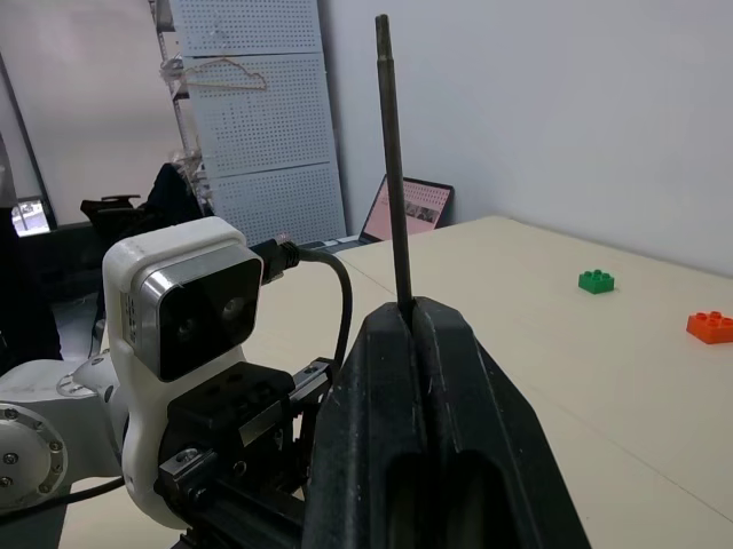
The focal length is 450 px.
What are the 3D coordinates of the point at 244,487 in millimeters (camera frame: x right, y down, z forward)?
(-34, 66, 140)

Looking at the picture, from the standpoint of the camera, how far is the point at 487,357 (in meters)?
0.072

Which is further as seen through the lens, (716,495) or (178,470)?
(716,495)

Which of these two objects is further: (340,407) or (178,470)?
(178,470)

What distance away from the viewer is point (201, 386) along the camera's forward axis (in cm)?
17.3

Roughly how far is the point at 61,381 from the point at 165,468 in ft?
0.351

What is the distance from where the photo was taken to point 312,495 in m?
0.058

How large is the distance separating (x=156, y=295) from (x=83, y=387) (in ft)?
0.344

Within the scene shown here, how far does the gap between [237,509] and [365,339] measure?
0.085 meters

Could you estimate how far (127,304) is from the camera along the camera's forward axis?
0.472ft

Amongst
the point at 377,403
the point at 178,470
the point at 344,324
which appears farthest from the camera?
the point at 344,324

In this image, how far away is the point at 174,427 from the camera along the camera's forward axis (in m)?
0.161

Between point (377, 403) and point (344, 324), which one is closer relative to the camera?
point (377, 403)

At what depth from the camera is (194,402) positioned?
0.534 feet

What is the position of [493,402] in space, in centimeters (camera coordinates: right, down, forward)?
(2.0, 1.8, 6.4)

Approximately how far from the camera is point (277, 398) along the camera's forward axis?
16.5cm

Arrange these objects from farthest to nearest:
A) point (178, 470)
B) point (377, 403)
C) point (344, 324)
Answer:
point (344, 324) > point (178, 470) > point (377, 403)

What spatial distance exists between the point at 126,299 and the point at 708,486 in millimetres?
389

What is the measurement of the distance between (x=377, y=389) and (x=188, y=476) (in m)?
0.097

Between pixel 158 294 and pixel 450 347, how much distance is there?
0.318ft

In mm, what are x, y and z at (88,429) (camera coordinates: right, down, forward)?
(-120, 70, 203)

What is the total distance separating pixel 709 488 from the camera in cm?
30.9

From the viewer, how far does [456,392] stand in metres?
0.064
